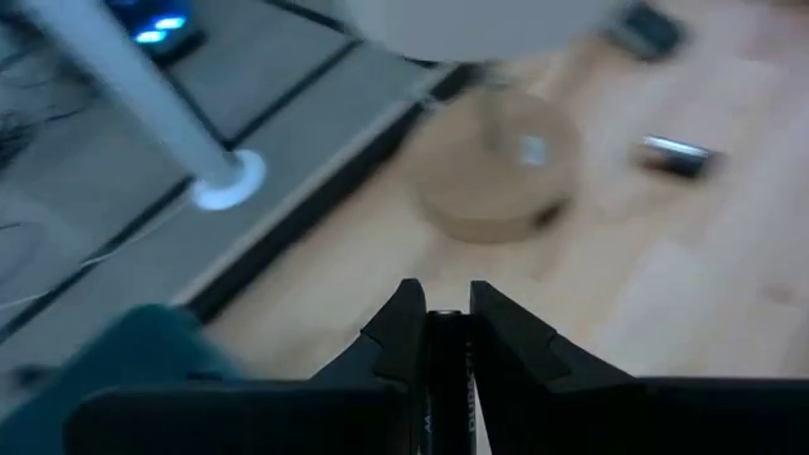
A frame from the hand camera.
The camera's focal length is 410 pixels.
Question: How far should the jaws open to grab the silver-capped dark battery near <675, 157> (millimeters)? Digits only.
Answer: 25

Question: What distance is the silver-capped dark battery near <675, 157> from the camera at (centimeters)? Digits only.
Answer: 31.7

